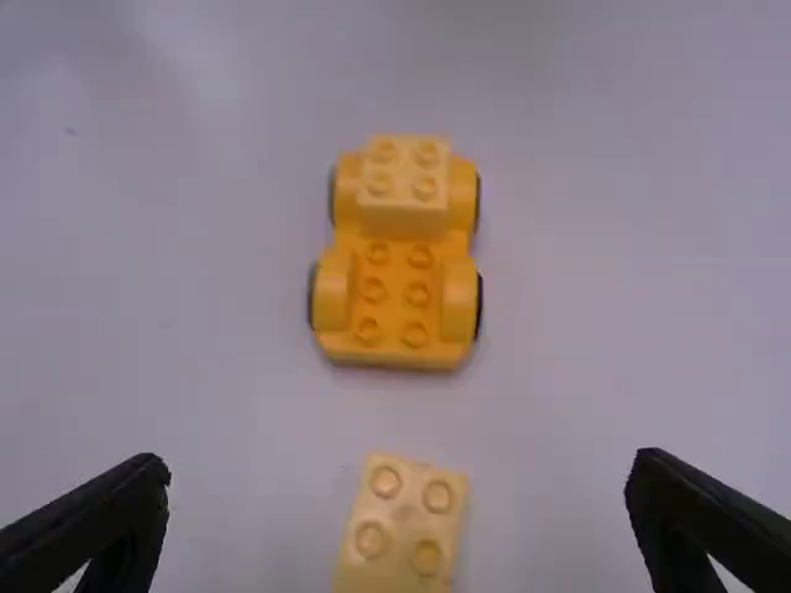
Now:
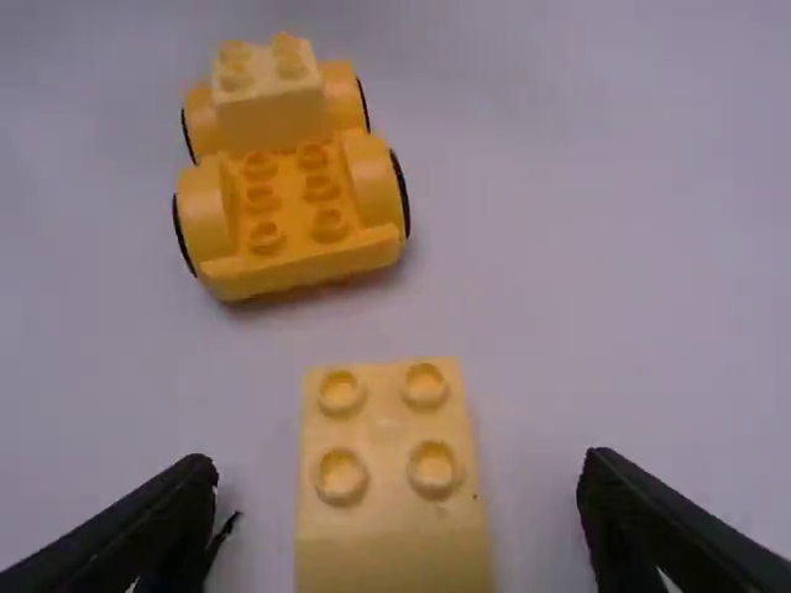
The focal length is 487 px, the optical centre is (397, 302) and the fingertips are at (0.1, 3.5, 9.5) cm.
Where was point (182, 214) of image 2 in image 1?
[315, 287]
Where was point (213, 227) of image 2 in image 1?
[333, 306]
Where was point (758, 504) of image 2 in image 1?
out of view
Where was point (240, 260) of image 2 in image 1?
[347, 339]
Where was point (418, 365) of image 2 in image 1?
[439, 479]
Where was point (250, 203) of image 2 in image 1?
[364, 292]
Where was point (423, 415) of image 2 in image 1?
[431, 517]
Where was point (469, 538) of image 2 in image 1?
out of view
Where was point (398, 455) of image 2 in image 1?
[408, 540]
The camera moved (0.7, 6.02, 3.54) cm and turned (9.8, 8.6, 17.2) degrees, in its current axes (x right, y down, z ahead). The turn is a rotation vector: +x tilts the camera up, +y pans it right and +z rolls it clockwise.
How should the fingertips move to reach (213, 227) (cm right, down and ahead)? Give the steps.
Match in image 1: (333, 306)
Lens distortion: small
Corrected for the turn = (333, 306) rotated by (-9.8, -8.6, -17.2) degrees = (273, 422)
Disparity in y = 422 − 227 = 195 px
Pixels from centre = 422 − 302 = 120 px
Depth = (focal length × move down − pixels from centre × move ahead) / disparity = (487 × 6.02 − 120 × 3.54) / 195 = (2931.74 − 424.8) / 195 = 2506.94 / 195 = 12.9 cm
Right of the camera = (x − centre x) × depth / focal length = (213 − 397) × 12.9 / 487 = -4.9 cm
Down from the camera = (y − centre y) × depth / focal length = (227 − 302) × 12.9 / 487 = -2.0 cm
Offset = (right, down, depth) − fingertips = (-4.9, -2.0, 12.9) − (0.1, 3.5, 9.5) = (-5.0, -5.5, 3.4) cm
Is that point where the fingertips would close? no
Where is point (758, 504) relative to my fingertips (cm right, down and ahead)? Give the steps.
Match in image 1: out of view, so can't triangulate
Depth ≈ 9.9 cm
Right of the camera = (x − centre x) × depth / focal length = (758 − 397) × 9.9 / 487 = 7.3 cm
Down from the camera = (y − centre y) × depth / focal length = (504 − 302) × 9.9 / 487 = 4.1 cm
Offset = (right, down, depth) − fingertips = (7.3, 4.1, 9.9) − (0.1, 3.5, 9.5) = (7.2, 0.6, 0.4) cm
Is that point where the fingertips would close? no
